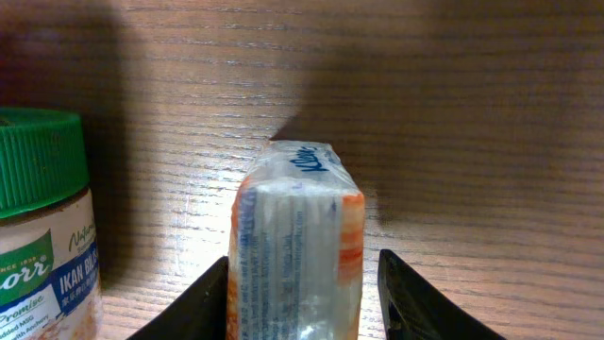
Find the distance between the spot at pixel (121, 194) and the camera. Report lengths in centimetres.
The z-distance from the camera to the spot at pixel (121, 194) is 12.0 cm.
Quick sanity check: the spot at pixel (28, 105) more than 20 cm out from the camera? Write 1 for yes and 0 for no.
0
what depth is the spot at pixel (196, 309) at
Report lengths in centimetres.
Seen from the camera, the spot at pixel (196, 309) lies at a depth of 6.4 cm.
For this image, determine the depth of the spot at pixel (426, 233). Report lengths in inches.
Along the camera's viewing axis, the spot at pixel (426, 233) is 4.3 in out.
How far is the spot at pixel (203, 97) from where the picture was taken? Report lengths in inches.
The depth of the spot at pixel (203, 97) is 4.2 in.
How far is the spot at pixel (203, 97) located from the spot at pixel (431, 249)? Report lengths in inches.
Measured point to point, the spot at pixel (203, 97) and the spot at pixel (431, 249) are 3.9 in apart.
